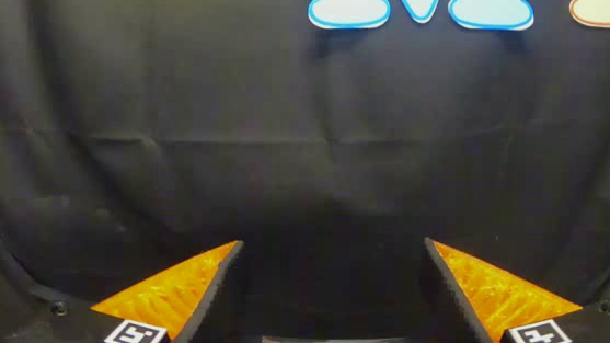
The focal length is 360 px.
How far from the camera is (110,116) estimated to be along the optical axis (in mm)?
588

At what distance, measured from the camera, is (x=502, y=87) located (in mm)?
482

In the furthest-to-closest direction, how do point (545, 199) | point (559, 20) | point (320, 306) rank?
point (320, 306) > point (545, 199) > point (559, 20)

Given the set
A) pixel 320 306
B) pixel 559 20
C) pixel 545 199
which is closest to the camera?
pixel 559 20

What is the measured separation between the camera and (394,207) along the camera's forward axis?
0.571m

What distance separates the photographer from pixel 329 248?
2.020ft

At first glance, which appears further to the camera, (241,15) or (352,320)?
(352,320)

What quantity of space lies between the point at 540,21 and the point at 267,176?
0.537 metres

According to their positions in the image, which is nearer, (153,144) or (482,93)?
(482,93)

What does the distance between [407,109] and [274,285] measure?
449 mm

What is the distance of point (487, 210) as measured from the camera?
56.6cm

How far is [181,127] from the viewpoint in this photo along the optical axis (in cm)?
57.9

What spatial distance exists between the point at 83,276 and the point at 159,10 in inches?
28.49

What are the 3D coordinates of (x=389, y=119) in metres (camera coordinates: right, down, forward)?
(0.126, -0.086, 0.520)

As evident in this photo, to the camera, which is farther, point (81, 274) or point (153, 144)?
point (81, 274)

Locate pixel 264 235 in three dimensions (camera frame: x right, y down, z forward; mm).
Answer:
(-72, 130, 624)

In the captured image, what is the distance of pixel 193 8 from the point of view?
1.678 ft

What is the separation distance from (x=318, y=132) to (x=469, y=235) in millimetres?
340

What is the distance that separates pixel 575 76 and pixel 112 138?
33.05 inches

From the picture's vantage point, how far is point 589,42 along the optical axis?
436mm

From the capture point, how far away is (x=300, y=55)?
510mm

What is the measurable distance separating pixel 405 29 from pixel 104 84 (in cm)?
53.3

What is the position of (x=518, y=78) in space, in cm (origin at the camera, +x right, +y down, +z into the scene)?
(33.6, -15.6, 47.4)
